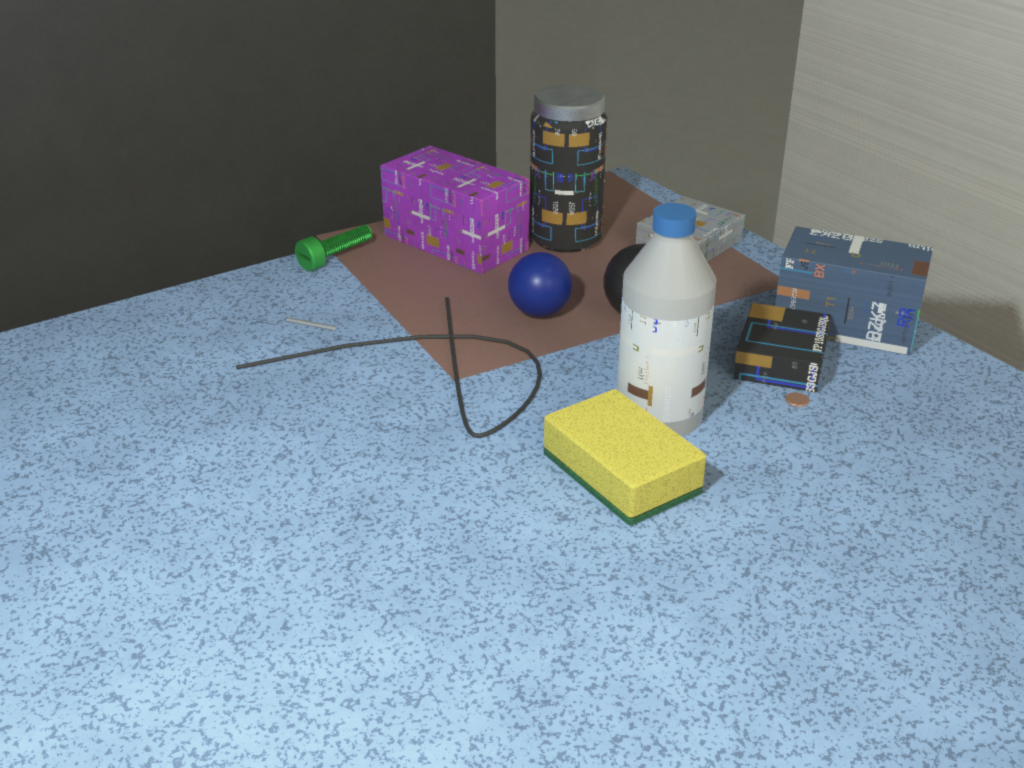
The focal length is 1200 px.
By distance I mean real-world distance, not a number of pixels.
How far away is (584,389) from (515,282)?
12.9 cm

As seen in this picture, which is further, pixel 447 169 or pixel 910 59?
pixel 910 59

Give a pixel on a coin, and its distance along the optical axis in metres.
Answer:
(797, 399), 0.942 metres

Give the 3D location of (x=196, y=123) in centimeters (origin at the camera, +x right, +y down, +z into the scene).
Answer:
(-35.6, -29.4, 134.9)

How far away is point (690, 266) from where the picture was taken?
0.84 metres

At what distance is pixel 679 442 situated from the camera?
0.84 metres

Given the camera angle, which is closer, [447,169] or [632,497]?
[632,497]

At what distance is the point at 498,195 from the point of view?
3.620ft

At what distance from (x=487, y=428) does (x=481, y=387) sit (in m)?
0.06

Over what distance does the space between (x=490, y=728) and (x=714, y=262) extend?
24.00 inches

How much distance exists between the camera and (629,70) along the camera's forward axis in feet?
13.37

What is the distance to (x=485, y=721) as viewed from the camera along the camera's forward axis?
0.67m

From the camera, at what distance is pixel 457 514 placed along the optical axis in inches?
32.43

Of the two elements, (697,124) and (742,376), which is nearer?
(742,376)

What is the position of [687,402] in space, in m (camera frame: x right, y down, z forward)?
(0.130, 0.014, 0.888)

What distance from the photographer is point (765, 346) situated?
961 mm

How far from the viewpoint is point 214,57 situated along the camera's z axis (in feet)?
4.35

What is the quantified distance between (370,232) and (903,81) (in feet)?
2.04
